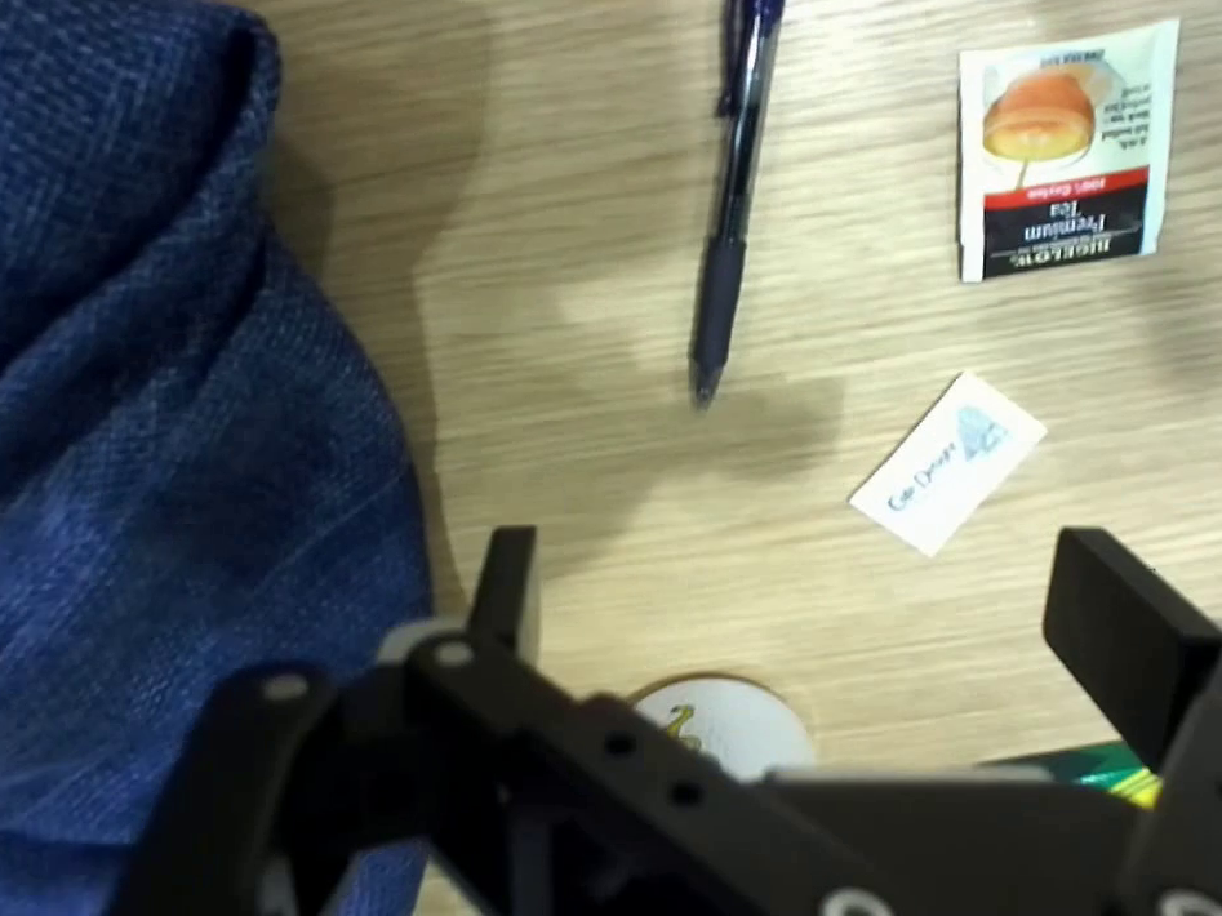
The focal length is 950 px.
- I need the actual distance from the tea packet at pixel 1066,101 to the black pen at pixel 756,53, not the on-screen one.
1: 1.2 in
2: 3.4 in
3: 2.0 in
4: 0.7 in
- 2
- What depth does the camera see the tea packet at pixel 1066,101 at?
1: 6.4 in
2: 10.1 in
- 2
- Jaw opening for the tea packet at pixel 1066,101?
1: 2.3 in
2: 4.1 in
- 1
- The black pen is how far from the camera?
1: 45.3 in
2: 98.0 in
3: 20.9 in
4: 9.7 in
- 4
